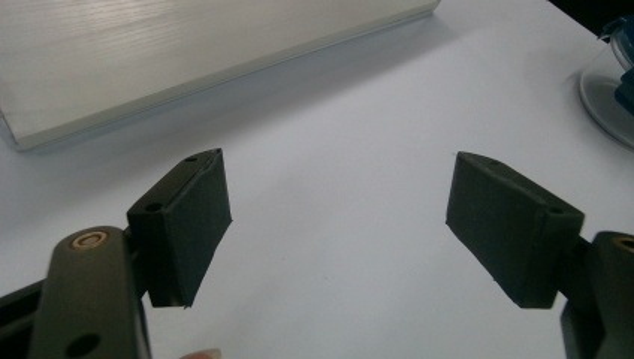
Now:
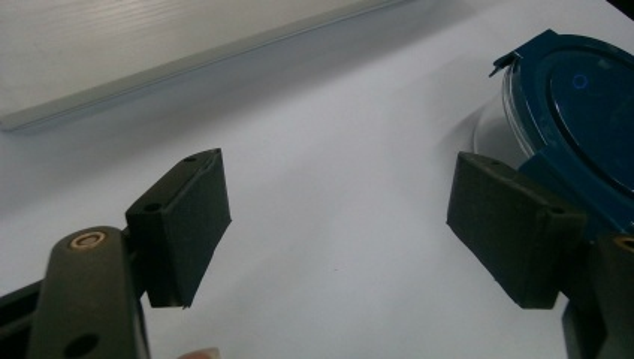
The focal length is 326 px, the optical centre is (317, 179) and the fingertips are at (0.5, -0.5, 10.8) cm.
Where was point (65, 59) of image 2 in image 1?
[76, 85]
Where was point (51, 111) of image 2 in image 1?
[63, 133]
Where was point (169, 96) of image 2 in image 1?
[173, 117]
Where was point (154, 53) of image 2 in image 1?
[159, 78]
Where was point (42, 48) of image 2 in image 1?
[56, 76]
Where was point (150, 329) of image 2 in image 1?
[151, 330]
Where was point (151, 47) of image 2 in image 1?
[156, 73]
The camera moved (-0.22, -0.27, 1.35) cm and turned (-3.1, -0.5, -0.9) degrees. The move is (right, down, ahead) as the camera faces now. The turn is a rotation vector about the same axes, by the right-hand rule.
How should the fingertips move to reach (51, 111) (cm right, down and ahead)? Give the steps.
Same point in image 1: (63, 133)
Lens distortion: small
With the camera's turn undone = (63, 133) rotated by (3.1, 0.5, 0.9) degrees = (66, 111)
Shift in x = 66 - 51 = 15 px
Pixels from centre = 66 - 317 = -251 px
Depth = (focal length * move right - pixels from centre * move ahead) / shift = (326 * (-0.22) - (-251) * 1.35) / 15 = (-71.72 - (-338.85)) / 15 = 267.13 / 15 = 17.8 cm
Right of the camera: about -14.7 cm
Down from the camera: about -3.8 cm
From the fingertips = (right, down, depth) - fingertips = (-14.7, -3.8, 17.8) - (0.5, -0.5, 10.8) = (-15.2, -3.3, 7.0) cm
Between the fingers? no
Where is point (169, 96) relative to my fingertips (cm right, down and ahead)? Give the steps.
Same point in image 1: (173, 117)
Lens distortion: small
With the camera's turn undone = (173, 117) rotated by (3.1, 0.5, 0.9) degrees = (176, 97)
Shift in x = 176 - 169 = 7 px, too small to triangulate
Depth: about 20.2 cm
Right of the camera = (x - centre x) * depth / focal length = (169 - 317) * 20.2 / 326 = -9.2 cm
Down from the camera = (y - centre y) * depth / focal length = (96 - 179) * 20.2 / 326 = -5.1 cm
From the fingertips = (right, down, depth) - fingertips = (-9.2, -5.1, 20.2) - (0.5, -0.5, 10.8) = (-9.7, -4.6, 9.4) cm
Between the fingers? no
